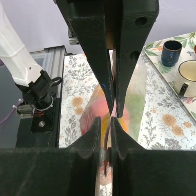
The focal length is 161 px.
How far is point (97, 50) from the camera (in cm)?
12.0
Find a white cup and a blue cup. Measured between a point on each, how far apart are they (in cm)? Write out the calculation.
White cup: pixel (192, 76), depth ≈ 49.2 cm
Blue cup: pixel (171, 52), depth ≈ 55.2 cm
Difference across the image ≈ 10.1 cm
Depth difference = 55.2 - 49.2 = 6.0 cm
Total distance = √(difference across the image² + depth difference²) = √(10.1² + 6.0²) = 11.7 cm
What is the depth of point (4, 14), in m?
0.320
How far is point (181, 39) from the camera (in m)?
0.707
